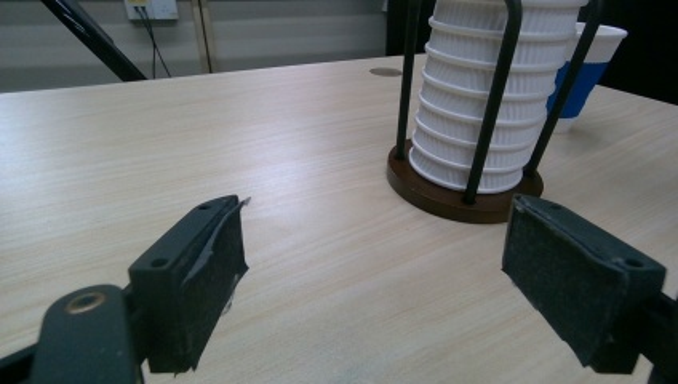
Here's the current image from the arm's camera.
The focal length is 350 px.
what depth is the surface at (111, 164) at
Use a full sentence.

The surface at (111, 164) is at a depth of 0.260 m.

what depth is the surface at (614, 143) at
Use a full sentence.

The surface at (614, 143) is at a depth of 0.322 m.

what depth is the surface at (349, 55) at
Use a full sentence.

The surface at (349, 55) is at a depth of 1.801 m.

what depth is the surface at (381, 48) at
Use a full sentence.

The surface at (381, 48) is at a depth of 1.867 m.

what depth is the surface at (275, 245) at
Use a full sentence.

The surface at (275, 245) is at a depth of 0.191 m.

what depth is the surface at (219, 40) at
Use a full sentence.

The surface at (219, 40) is at a depth of 1.483 m.

